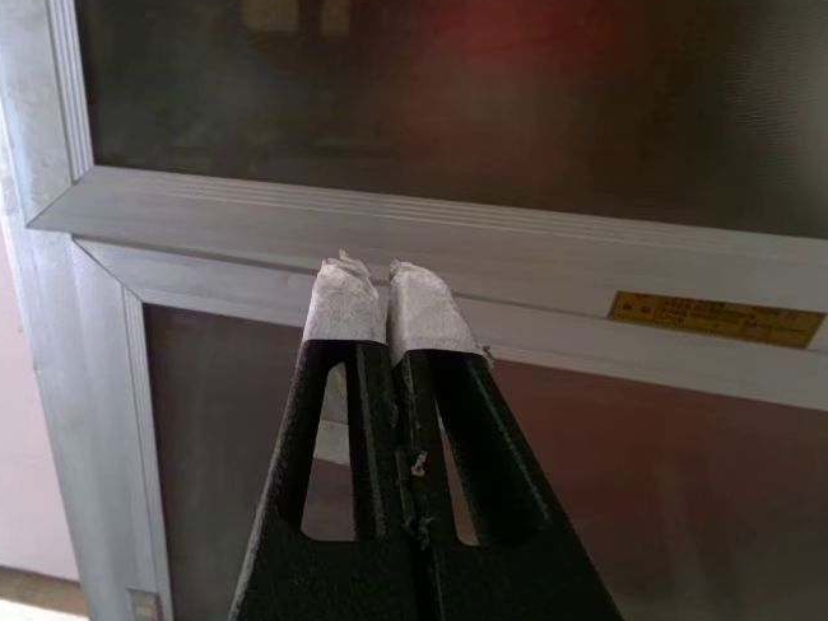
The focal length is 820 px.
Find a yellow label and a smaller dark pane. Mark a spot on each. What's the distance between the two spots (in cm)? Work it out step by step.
Yellow label: pixel (715, 318), depth ≈ 36.4 cm
Smaller dark pane: pixel (768, 521), depth ≈ 44.4 cm
Difference in the image plane ≈ 13.1 cm
Depth difference = 44.4 − 36.4 = 8.0 cm
Distance = √(difference in the image plane² + depth difference²) = √(13.1² + 8.0²) = 15.3 cm
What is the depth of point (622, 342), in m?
0.383
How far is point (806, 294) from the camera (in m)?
0.344
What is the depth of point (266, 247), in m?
0.389
